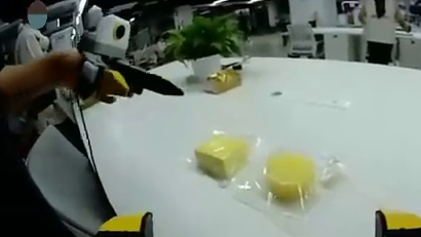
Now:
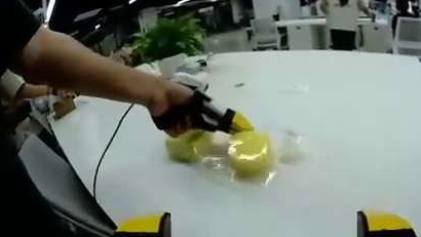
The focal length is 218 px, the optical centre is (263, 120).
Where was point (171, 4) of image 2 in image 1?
[207, 3]
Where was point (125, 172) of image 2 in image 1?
[148, 177]
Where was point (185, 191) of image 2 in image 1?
[211, 207]
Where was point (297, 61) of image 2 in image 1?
[334, 72]
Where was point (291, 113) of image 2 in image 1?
[329, 130]
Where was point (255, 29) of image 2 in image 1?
[291, 34]
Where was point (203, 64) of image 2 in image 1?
[238, 67]
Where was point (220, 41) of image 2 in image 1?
[254, 44]
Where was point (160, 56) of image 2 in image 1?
[194, 56]
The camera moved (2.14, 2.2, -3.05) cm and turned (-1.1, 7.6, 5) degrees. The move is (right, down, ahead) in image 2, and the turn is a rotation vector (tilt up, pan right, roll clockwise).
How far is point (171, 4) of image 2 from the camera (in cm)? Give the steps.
Same point in image 1: (207, 3)
Lens distortion: too large to triangulate
Depth by eye ≈ 489.8 cm
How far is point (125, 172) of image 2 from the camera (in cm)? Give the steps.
Same point in image 1: (148, 177)
Lens distortion: too large to triangulate
Depth by eye ≈ 41.7 cm
